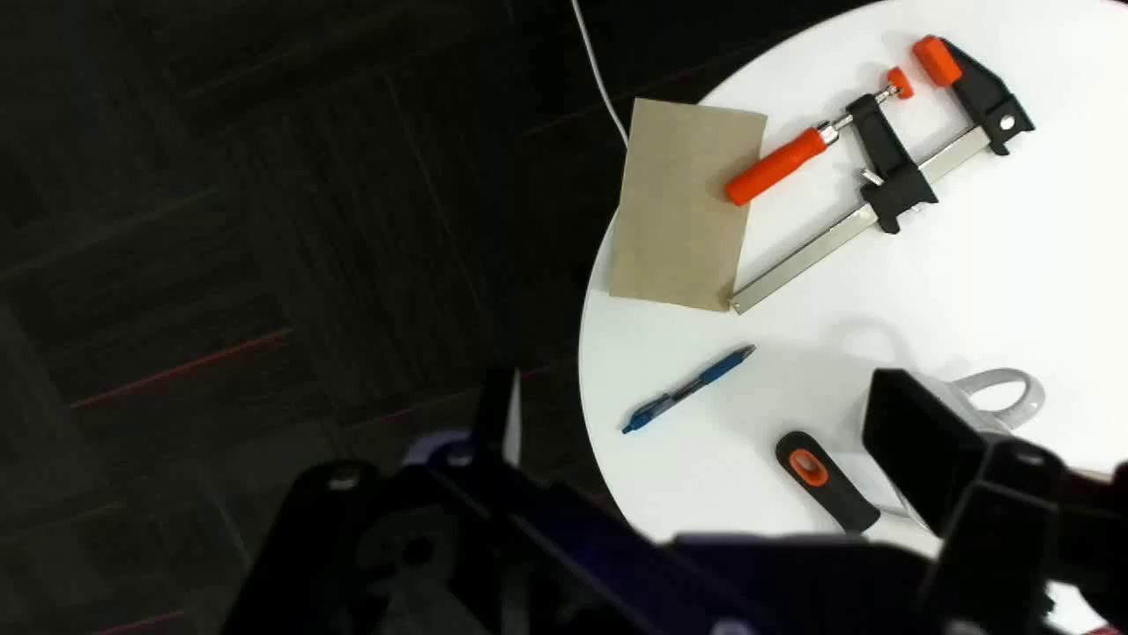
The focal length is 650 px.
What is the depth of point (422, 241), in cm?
132.8
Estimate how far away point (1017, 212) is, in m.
0.514
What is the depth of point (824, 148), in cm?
50.0
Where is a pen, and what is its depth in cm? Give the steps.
Location: (644, 415)
Edges: (622, 429), (753, 345)
Apparent size = √((753 − 622)² + (429 − 345)²) = 156 px
Actual size ≈ 14.1 cm
Distance from the camera = focal length × actual size ÷ apparent size = 650 × 14.1 ÷ 156 = 58.8 cm
